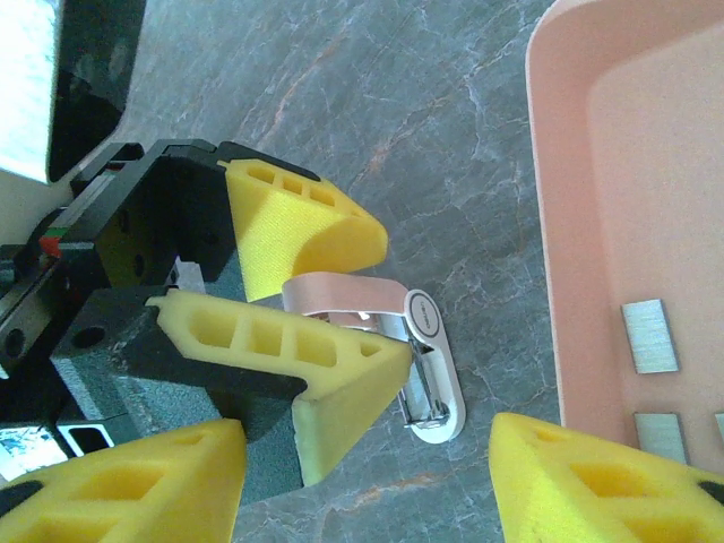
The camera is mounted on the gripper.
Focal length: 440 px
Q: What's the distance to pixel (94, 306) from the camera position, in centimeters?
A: 9.4 cm.
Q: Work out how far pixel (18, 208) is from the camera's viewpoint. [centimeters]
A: 11.3 cm.
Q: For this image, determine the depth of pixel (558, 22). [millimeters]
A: 148 mm.
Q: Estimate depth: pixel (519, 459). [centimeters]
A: 7.7 cm.
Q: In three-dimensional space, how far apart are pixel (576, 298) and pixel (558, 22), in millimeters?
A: 93 mm.
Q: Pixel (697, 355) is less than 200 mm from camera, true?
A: Yes.
